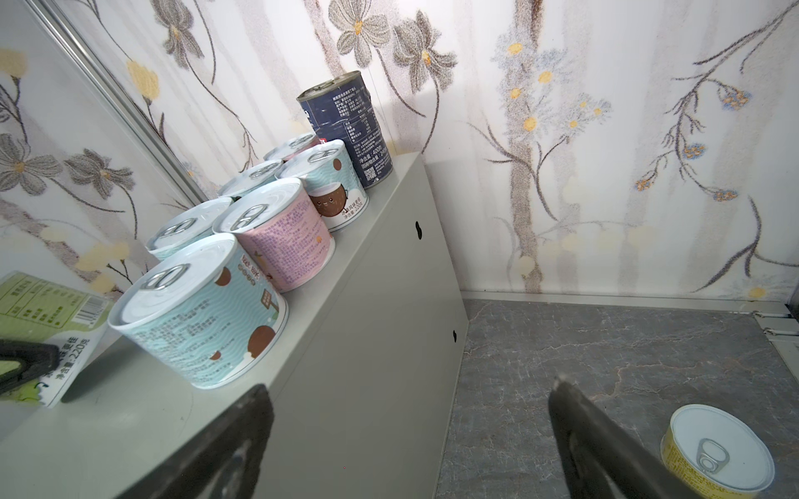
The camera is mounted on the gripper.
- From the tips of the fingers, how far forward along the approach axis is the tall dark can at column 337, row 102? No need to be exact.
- About 25 cm, forward only.
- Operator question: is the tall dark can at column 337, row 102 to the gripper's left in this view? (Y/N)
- Y.
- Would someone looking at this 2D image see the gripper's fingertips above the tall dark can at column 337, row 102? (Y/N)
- N.
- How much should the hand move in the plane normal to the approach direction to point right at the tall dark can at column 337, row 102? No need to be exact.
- The gripper should go 7 cm left and 7 cm up.
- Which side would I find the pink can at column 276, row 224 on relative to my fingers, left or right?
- For the pink can at column 276, row 224, it's left.
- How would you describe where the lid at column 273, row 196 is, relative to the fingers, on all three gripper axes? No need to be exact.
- 11 cm left, 1 cm up and 17 cm forward.
